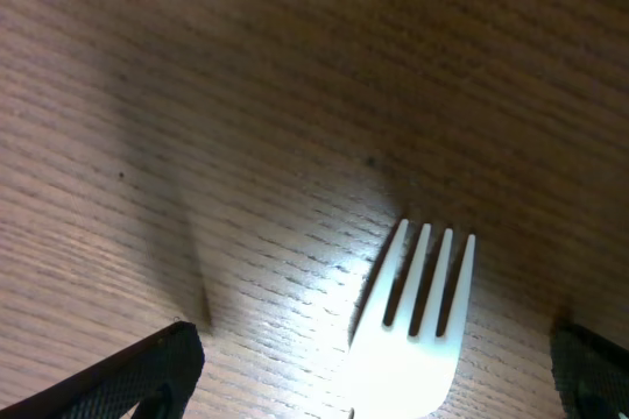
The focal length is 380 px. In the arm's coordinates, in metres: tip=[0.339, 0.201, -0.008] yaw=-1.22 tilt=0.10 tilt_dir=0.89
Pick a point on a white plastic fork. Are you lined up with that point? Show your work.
White plastic fork: at (401, 367)
Going straight down, the gripper lands at: (368, 340)
Offset right in the picture ≈ 0.008 m
Offset up in the picture ≈ -0.007 m
Picture right, in the arm's axes = (cos(yaw), sin(yaw)) = (cos(-1.22), sin(-1.22)) = (0.344, -0.939)
Picture up, in the arm's axes = (-sin(yaw), cos(yaw)) = (0.939, 0.344)
Move = offset right × picture right + offset up × picture up = 0.008 × (0.344, -0.939) + (-0.007) × (0.939, 0.344) = (-0.004, -0.010) m
New position = tip + move = (0.339, 0.201) + (-0.004, -0.010) = (0.335, 0.191) m
Distance to move = √((-0.004)² + (-0.010)²) = 0.011 m
Lined up (within 0.02 m)? 0.011 < 0.02, so yes
